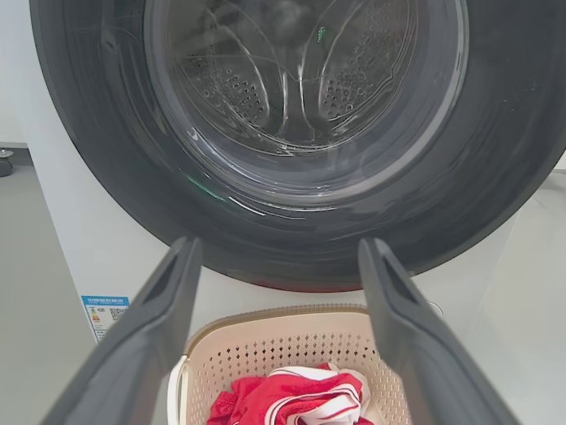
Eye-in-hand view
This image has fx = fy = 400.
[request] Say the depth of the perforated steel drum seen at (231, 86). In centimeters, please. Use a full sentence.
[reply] In camera coordinates, the perforated steel drum seen at (231, 86) has a depth of 42.8 cm.
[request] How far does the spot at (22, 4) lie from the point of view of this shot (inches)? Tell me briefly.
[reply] The spot at (22, 4) is at a depth of 14.2 in.
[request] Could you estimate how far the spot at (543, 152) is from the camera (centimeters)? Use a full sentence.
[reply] The spot at (543, 152) has a depth from the camera of 34.3 cm.
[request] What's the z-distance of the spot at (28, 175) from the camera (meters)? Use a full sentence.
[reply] The spot at (28, 175) has a depth from the camera of 1.129 m.
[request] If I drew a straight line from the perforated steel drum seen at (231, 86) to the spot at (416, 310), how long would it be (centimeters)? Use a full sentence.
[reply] A straight line from the perforated steel drum seen at (231, 86) to the spot at (416, 310) would be 39.1 cm long.
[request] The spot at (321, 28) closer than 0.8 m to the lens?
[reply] Yes
